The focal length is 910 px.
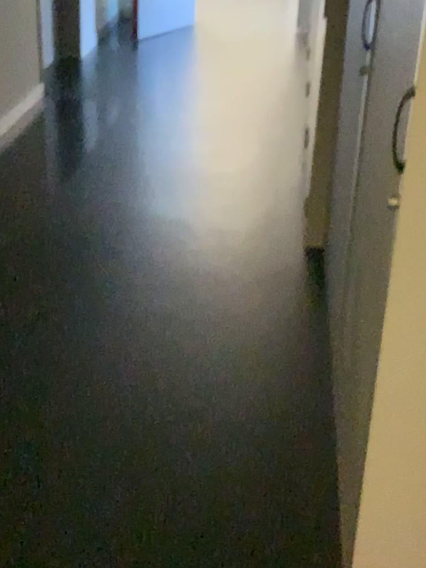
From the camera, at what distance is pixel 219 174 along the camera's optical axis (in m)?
4.41

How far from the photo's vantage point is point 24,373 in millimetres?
2800

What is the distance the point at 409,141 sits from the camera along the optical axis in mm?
1521

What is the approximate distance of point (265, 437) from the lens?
2.55 metres

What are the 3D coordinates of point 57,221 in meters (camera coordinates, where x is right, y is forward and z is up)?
(-0.65, 3.88, 0.26)

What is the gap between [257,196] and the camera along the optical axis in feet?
13.7

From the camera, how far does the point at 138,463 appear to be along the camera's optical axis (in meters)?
2.43

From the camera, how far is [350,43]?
2.97 meters

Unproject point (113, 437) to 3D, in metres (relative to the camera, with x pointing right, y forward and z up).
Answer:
(-0.27, 2.53, -0.42)

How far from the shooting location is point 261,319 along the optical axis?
3155 millimetres

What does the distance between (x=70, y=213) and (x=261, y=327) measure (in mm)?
1239

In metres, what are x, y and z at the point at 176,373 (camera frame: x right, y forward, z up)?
(-0.11, 2.83, -0.28)

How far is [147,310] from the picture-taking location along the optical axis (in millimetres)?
3186
